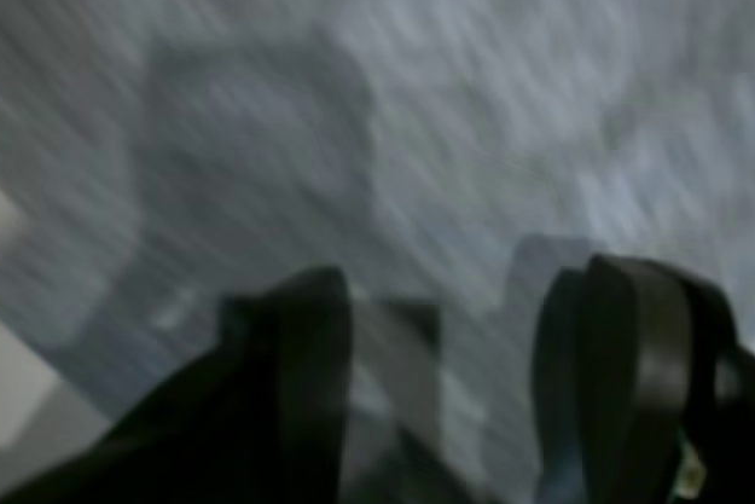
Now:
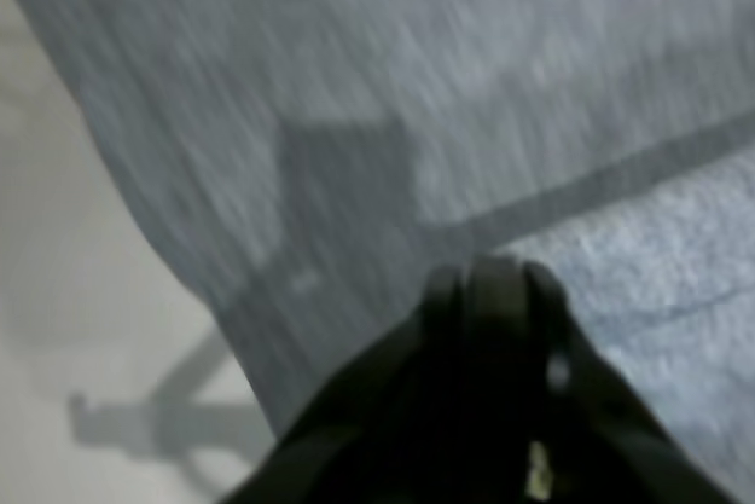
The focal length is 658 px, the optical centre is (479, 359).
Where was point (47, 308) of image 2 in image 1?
out of view
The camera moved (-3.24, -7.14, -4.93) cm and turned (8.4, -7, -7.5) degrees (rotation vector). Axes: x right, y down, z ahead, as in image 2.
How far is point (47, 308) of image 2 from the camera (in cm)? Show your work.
In image 1: out of view, so can't triangulate
Depth by eye ≈ 18.8 cm
